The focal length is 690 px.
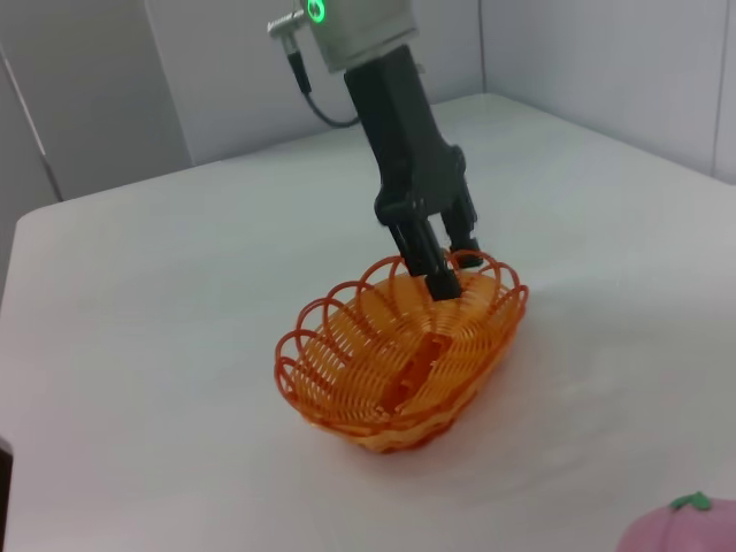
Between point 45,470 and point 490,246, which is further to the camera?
point 490,246

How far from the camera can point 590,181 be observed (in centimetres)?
63.1

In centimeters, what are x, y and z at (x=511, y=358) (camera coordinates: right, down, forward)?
(8.3, 4.9, 42.4)

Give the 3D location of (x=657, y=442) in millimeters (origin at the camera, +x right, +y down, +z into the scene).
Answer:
(140, 82, 349)

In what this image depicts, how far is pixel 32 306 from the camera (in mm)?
583

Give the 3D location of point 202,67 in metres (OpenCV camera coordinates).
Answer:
(-0.199, -0.243, 0.811)

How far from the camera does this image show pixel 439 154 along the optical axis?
373 mm

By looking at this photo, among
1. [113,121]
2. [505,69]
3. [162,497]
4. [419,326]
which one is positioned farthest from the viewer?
[113,121]

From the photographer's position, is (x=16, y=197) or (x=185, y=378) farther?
(x=16, y=197)

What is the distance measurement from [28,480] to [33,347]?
0.154 m

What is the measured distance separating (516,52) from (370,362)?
558 mm

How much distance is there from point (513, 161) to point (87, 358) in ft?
1.427

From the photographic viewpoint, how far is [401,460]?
0.364 meters

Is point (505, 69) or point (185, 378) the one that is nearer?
point (185, 378)

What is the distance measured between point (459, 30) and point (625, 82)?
0.282m

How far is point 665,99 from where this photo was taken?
638 mm

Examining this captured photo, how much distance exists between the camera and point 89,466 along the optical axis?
0.398m

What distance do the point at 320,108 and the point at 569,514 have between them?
2.169 feet

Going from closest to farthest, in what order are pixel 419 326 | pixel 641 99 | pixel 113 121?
1. pixel 419 326
2. pixel 641 99
3. pixel 113 121

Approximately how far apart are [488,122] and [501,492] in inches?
22.33

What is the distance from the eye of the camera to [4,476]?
415 millimetres

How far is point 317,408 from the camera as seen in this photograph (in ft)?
1.235

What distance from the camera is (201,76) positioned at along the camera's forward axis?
814mm
